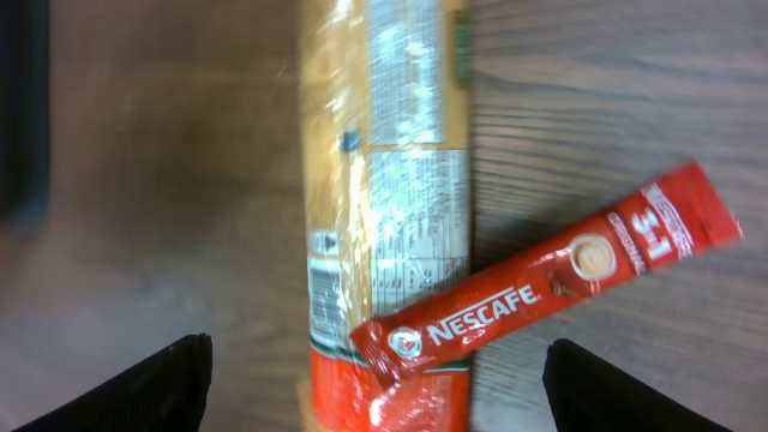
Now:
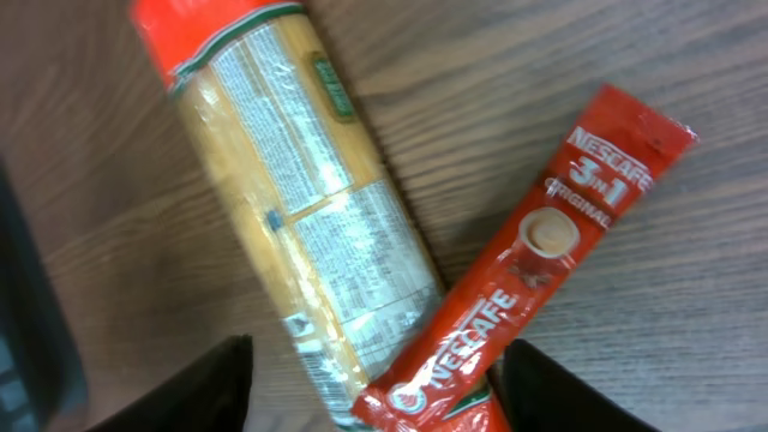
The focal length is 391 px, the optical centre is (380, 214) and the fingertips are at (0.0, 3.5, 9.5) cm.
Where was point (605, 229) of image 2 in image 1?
[636, 274]
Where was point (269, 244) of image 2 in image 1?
[334, 160]
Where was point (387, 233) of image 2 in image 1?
[450, 198]
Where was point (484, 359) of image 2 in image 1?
[484, 337]
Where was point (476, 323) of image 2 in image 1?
[495, 305]
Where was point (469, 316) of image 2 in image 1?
[493, 296]
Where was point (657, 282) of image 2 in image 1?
[647, 334]
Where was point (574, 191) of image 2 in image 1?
[628, 232]
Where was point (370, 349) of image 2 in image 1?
[385, 290]
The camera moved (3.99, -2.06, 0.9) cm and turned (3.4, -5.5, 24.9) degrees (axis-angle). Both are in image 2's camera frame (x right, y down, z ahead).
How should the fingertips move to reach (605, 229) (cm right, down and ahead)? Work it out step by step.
In image 1: (636, 274)
Lens distortion: small
With the camera's turn undone = (636, 274) rotated by (-3.4, 5.5, -24.9) degrees = (700, 171)
Disparity in x = 700 - 605 = 95 px
Pixels from centre = 700 - 380 = 320 px
Depth = (focal length * move right - pixels from centre * move ahead) / disparity = (391 * 3.99 - 320 * 0.9) / 95 = (1560.09 - 288) / 95 = 1272.09 / 95 = 13.4 cm
Right of the camera = (x - centre x) * depth / focal length = (605 - 380) * 13.4 / 391 = 7.7 cm
Down from the camera = (y - centre y) * depth / focal length = (229 - 214) * 13.4 / 391 = 0.5 cm
From the fingertips = (right, down, depth) - fingertips = (7.7, 0.5, 13.4) - (0.0, 3.5, 9.5) = (7.7, -3.0, 3.9) cm
If I closed now, would that point be between the fingertips? no
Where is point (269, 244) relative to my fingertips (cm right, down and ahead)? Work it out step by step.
In image 1: (334, 160)
Lens distortion: small
With the camera's turn undone = (334, 160) rotated by (-3.4, 5.5, -24.9) degrees = (357, 199)
Disparity in x = 357 - 269 = 88 px
Pixels from centre = 357 - 380 = -23 px
Depth = (focal length * move right - pixels from centre * move ahead) / disparity = (391 * 3.99 - (-23) * 0.9) / 88 = (1560.09 - (-20.7)) / 88 = 1580.79 / 88 = 18.0 cm
Right of the camera = (x - centre x) * depth / focal length = (269 - 380) * 18.0 / 391 = -5.1 cm
Down from the camera = (y - centre y) * depth / focal length = (244 - 214) * 18.0 / 391 = 1.4 cm
From the fingertips = (right, down, depth) - fingertips = (-5.1, 1.4, 18.0) - (0.0, 3.5, 9.5) = (-5.1, -2.1, 8.5) cm
If I closed now, would that point be between the fingertips? no
